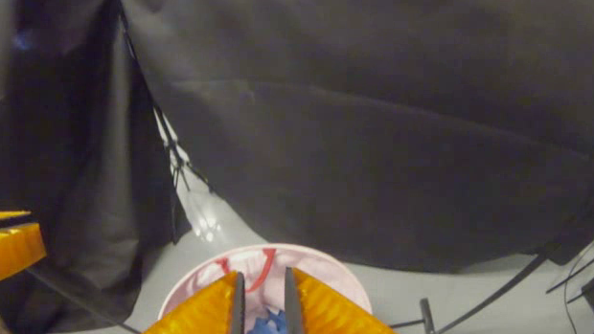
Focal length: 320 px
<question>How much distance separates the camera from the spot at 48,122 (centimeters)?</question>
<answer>Roughly 50.7 cm.</answer>
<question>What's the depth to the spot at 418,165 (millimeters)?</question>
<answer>Roughly 587 mm.</answer>
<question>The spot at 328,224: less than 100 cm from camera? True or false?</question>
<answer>True.</answer>
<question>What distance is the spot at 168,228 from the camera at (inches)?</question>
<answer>Roughly 35.6 in.</answer>
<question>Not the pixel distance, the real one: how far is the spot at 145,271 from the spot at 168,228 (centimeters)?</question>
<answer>Roughly 18.7 cm.</answer>
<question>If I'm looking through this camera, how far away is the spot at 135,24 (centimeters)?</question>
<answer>Roughly 62.0 cm.</answer>
